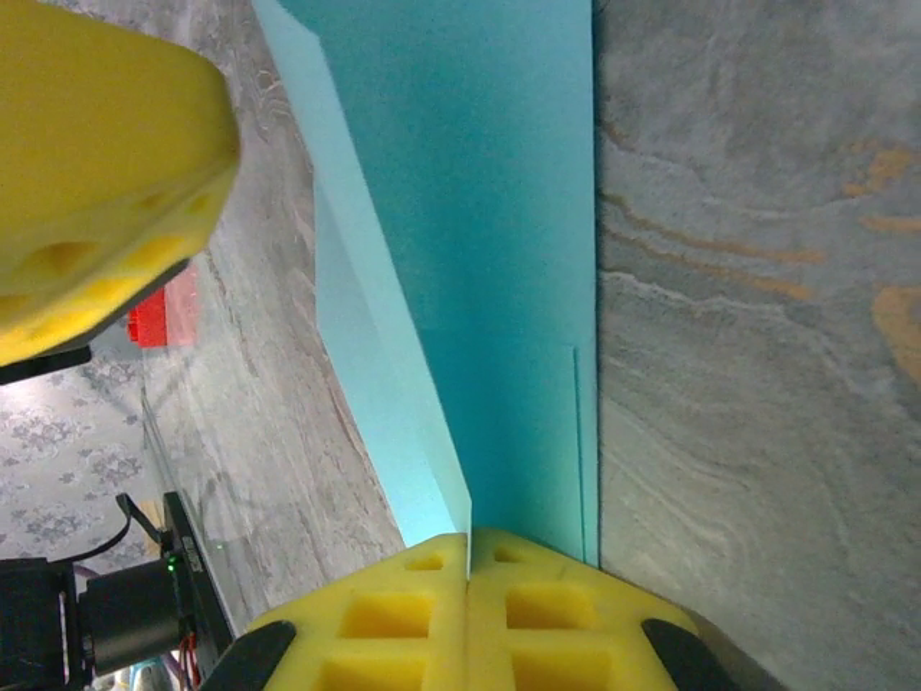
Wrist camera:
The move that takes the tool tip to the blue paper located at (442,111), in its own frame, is 0.4cm left, 6.8cm up and 1.2cm forward.
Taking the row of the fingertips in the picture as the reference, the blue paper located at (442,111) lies above it.
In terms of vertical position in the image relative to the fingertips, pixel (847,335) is further up.
